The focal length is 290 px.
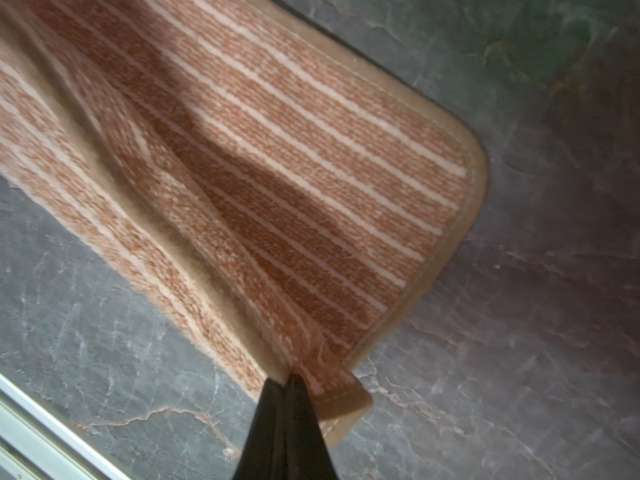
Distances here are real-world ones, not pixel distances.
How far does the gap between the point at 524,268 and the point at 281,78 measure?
0.455 feet

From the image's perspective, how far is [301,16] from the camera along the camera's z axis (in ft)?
0.41

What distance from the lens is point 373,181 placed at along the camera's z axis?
136 millimetres

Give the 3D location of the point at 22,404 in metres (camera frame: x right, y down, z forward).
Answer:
(-0.190, 0.098, 0.160)

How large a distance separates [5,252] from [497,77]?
0.27m

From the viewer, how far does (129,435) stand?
0.539ft

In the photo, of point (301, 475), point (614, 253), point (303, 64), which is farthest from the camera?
point (614, 253)

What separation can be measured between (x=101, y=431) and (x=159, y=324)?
0.08m

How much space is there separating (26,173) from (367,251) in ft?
0.52

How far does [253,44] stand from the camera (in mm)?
125

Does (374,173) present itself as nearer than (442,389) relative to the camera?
Yes

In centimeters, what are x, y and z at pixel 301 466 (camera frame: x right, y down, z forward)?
(-0.4, 4.5, 6.3)

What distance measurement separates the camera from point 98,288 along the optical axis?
0.483ft

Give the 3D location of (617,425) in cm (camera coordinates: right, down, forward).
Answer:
(14.1, 8.3, 16.2)

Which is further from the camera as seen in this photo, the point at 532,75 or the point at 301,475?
the point at 532,75

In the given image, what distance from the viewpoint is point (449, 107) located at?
0.13m

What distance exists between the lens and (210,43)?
12.3 centimetres

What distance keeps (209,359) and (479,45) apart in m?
0.19

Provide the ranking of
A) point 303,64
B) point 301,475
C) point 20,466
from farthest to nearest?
point 20,466 → point 303,64 → point 301,475

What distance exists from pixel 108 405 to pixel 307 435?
16.3 cm

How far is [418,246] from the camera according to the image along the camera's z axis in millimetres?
143

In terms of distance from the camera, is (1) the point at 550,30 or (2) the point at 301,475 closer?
(2) the point at 301,475

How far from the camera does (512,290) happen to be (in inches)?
5.88
